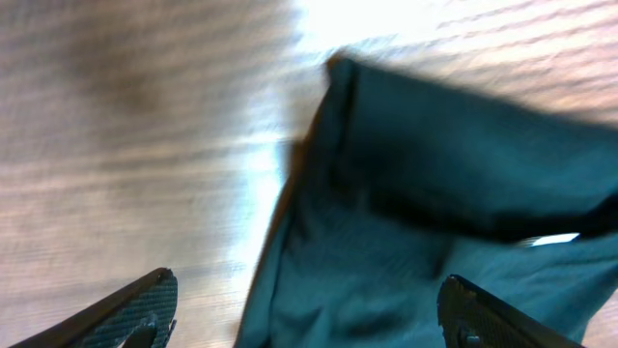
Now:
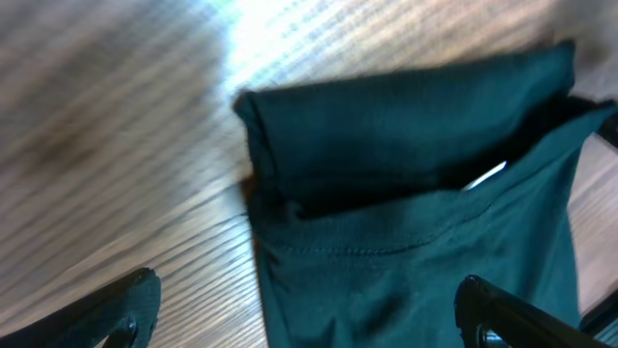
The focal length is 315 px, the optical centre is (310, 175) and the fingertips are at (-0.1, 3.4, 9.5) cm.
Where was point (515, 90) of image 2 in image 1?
[613, 173]
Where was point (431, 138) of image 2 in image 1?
[510, 181]
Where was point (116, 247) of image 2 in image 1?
[151, 152]
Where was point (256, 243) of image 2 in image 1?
[283, 206]
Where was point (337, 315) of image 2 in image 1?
[326, 306]
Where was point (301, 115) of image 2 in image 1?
[397, 103]
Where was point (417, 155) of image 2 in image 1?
[489, 192]
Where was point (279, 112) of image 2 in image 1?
[376, 91]
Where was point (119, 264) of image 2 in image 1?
[147, 168]
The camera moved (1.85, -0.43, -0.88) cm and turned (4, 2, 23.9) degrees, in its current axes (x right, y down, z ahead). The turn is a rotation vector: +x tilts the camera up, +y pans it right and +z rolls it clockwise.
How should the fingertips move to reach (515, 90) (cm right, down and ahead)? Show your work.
In image 1: (613, 173)
Lens distortion: small
Without the rotation = (613, 173) rotated by (-4, -2, -23.9) degrees = (569, 79)
Shift in x = 569 − 515 = 54 px
Pixels from centre = 569 − 310 = 259 px
Depth = (focal length × move right − pixels from centre × move ahead) / shift = (315 × 1.85 − 259 × (-0.88)) / 54 = (582.75 − (-227.92)) / 54 = 810.67 / 54 = 15.0 cm
Right of the camera = (x − centre x) × depth / focal length = (515 − 310) × 15.0 / 315 = 9.8 cm
Down from the camera = (y − centre y) × depth / focal length = (90 − 175) × 15.0 / 315 = -4.0 cm
From the fingertips = (right, down, depth) − fingertips = (9.8, -4.0, 15.0) − (-0.1, 3.4, 9.5) = (9.9, -7.4, 5.5) cm
Between the fingers? no
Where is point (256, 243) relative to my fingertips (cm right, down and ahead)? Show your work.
In image 1: (283, 206)
Lens distortion: small
Without the rotation = (283, 206) rotated by (-4, -2, -23.9) degrees = (292, 239)
Shift in x = 292 − 256 = 36 px
Pixels from centre = 292 − 310 = -18 px
Depth = (focal length × move right − pixels from centre × move ahead) / shift = (315 × 1.85 − (-18) × (-0.88)) / 36 = (582.75 − 15.84) / 36 = 566.91 / 36 = 15.7 cm
Right of the camera = (x − centre x) × depth / focal length = (256 − 310) × 15.7 / 315 = -2.7 cm
Down from the camera = (y − centre y) × depth / focal length = (243 − 175) × 15.7 / 315 = 3.4 cm
From the fingertips = (right, down, depth) − fingertips = (-2.7, 3.4, 15.7) − (-0.1, 3.4, 9.5) = (-2.6, 0.0, 6.2) cm
Between the fingers? no
